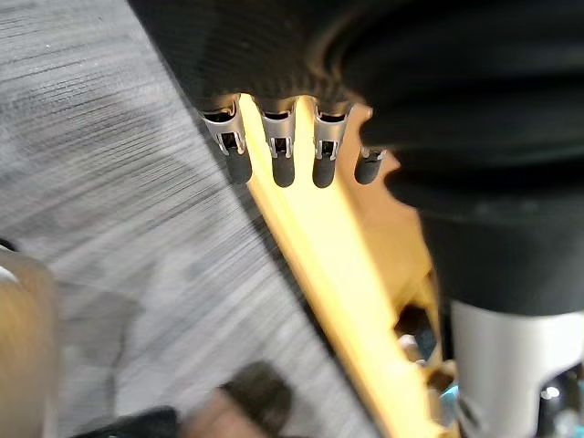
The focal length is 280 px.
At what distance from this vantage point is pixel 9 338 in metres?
0.14

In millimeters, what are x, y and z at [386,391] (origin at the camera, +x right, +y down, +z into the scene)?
(180, 343, 581)

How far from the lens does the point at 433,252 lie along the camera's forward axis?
0.205 feet

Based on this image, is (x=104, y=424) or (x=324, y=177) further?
(x=104, y=424)

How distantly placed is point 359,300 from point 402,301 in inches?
5.72

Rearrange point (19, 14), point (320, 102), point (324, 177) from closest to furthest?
point (320, 102) < point (324, 177) < point (19, 14)

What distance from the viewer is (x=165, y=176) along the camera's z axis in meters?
0.52

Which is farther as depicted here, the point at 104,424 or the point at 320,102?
the point at 104,424

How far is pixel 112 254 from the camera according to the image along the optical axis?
18.52 inches

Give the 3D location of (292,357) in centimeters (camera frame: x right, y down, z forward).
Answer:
(-2.1, 33.3, 71.0)

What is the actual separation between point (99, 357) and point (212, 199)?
1.097 ft

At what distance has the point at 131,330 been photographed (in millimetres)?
490

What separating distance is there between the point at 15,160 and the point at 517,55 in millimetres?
574

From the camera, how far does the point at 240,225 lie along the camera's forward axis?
614mm

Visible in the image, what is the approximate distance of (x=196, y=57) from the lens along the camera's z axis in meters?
0.07

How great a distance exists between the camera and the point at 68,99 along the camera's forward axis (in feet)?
1.41

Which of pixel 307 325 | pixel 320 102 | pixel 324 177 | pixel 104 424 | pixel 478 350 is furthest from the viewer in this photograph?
pixel 307 325

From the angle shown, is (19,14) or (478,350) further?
(19,14)

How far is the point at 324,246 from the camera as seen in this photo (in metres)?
0.47

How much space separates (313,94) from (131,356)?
0.57m

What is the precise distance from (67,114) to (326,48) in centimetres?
54.1

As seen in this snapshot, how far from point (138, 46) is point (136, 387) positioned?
23.89 inches

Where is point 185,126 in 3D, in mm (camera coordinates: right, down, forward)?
(-224, -197, 538)
